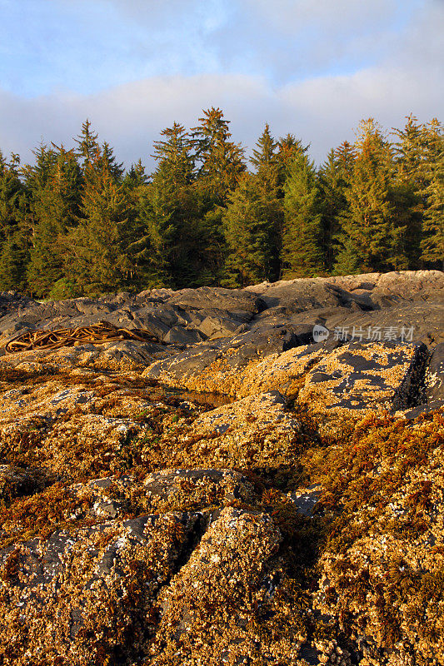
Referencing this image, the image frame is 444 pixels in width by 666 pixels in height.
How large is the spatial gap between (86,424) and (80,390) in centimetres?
115

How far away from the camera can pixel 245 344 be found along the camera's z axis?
741 cm

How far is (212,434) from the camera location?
12.8ft

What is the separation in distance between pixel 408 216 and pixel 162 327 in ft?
140

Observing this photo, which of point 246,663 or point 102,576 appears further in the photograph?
point 102,576

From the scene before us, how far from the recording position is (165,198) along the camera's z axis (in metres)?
42.4

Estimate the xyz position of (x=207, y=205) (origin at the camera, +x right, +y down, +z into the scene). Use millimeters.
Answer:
(-1786, -15227, 48312)

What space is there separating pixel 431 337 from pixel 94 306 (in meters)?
17.7

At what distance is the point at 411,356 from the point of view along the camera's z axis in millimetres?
4980

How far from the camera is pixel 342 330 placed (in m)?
8.38

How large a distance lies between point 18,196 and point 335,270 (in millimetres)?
42585

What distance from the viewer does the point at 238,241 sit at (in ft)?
139

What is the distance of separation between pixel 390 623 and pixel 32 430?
3.46 metres

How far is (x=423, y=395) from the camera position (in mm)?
4613

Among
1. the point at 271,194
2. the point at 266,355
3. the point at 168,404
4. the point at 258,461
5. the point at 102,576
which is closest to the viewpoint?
the point at 102,576

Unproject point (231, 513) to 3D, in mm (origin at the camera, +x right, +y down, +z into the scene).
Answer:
(57, 1122, 2523)

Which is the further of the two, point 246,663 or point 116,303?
point 116,303

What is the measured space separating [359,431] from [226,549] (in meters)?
1.82

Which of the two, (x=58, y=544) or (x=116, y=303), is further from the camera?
(x=116, y=303)

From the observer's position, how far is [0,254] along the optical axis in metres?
49.5

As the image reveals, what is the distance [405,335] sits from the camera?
6535 mm

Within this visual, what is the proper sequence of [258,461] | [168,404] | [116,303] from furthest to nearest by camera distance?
1. [116,303]
2. [168,404]
3. [258,461]

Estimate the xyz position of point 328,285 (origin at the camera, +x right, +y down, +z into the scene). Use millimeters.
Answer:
(6607, -2917, 25141)
